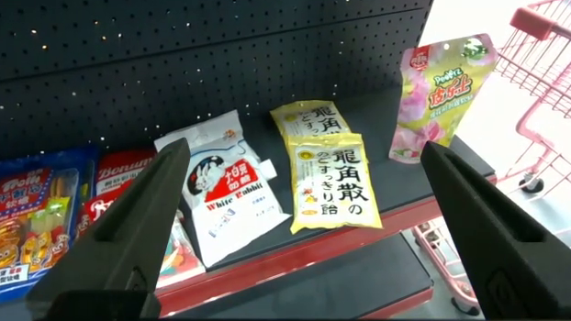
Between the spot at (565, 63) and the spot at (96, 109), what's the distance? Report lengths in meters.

0.726 m

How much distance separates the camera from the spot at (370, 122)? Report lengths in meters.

0.596 m

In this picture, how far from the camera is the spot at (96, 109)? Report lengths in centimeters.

47.9 cm

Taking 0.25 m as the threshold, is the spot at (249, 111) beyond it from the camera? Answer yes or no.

yes

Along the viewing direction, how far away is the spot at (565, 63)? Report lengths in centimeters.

45.6 cm

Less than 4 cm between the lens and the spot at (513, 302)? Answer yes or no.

no

